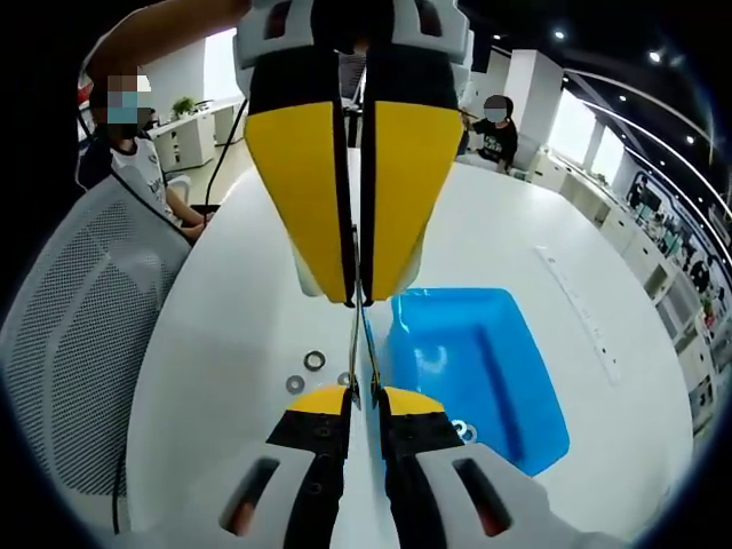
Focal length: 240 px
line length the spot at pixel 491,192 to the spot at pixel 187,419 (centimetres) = 71.0
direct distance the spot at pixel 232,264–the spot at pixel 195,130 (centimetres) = 332.4
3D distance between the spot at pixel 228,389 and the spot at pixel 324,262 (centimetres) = 17.8
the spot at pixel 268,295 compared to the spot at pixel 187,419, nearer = spot at pixel 187,419
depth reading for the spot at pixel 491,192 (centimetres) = 54.2
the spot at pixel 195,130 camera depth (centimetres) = 205.8
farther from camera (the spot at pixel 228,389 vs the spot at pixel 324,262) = spot at pixel 228,389
